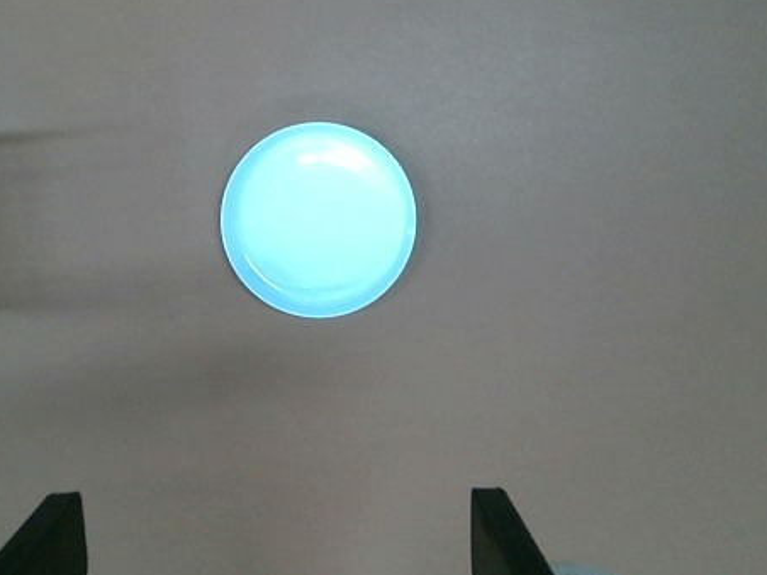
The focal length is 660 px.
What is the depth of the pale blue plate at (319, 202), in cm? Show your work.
Physical span ~ 18.5 cm
Opposite edges: (318, 122), (318, 318)
Span in the image = 318 - 122 = 196 px
Depth = focal length * physical span / span in the image = 660 * 18.5 / 196 = 62.3 cm
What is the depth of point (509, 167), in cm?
62.6
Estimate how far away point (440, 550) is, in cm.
68.0
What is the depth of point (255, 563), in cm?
68.4
